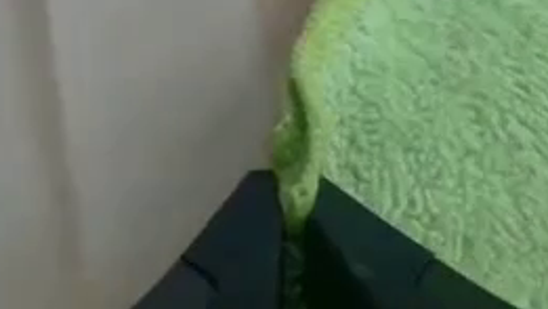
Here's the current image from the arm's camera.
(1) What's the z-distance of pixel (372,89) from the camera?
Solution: Roughly 13.8 centimetres.
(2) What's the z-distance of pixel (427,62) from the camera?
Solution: Roughly 13.9 centimetres.
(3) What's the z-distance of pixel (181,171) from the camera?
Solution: Roughly 14.5 centimetres.
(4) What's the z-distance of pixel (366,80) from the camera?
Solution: Roughly 13.7 centimetres.
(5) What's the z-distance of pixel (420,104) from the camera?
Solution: Roughly 13.8 centimetres.
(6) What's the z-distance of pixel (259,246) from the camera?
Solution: Roughly 7.9 centimetres.
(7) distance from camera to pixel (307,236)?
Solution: Close to 9.3 centimetres.
